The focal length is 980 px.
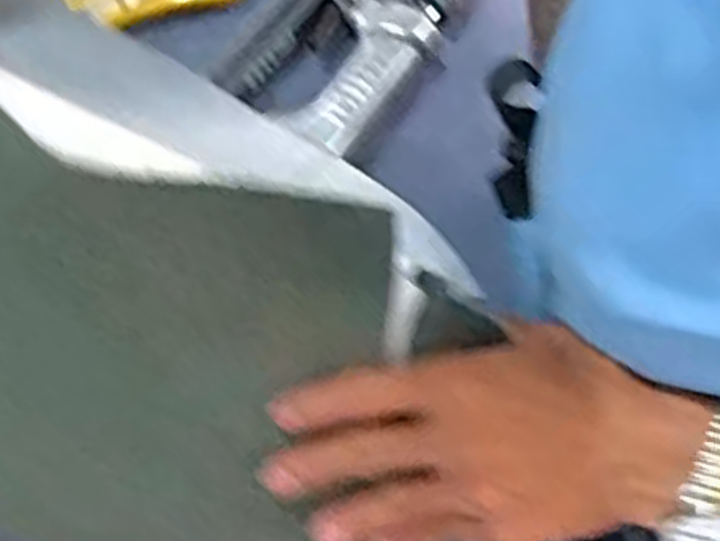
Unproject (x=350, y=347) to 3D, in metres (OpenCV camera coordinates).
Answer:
(-0.003, 0.034, 0.430)

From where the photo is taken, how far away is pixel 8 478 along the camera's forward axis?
1.547 feet

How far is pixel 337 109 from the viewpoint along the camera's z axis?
0.595m

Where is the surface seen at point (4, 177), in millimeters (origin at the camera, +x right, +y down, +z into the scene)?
(-144, -37, 434)

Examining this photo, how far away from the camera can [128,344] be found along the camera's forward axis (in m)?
0.433

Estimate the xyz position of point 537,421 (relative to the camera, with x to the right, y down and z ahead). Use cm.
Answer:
(6.8, 5.8, 36.3)

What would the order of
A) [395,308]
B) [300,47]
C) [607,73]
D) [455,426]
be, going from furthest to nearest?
[300,47], [395,308], [455,426], [607,73]

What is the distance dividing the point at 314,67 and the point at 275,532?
0.994ft

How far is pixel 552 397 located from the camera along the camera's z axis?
36.6 centimetres

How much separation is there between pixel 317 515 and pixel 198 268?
0.123 meters

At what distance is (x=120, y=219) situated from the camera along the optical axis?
0.416 meters

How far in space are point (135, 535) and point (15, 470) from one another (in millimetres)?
62

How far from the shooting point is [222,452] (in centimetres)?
44.6

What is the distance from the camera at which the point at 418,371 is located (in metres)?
0.400

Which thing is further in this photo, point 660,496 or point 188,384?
point 188,384

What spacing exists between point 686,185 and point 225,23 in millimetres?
407

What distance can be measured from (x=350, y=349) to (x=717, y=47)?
0.209m

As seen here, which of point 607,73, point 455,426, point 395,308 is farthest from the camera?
point 395,308

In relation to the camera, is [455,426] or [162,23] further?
[162,23]

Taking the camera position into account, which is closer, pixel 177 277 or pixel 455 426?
pixel 455 426

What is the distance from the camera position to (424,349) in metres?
0.411

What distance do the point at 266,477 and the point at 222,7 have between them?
13.66 inches

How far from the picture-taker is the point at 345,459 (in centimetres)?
41.6
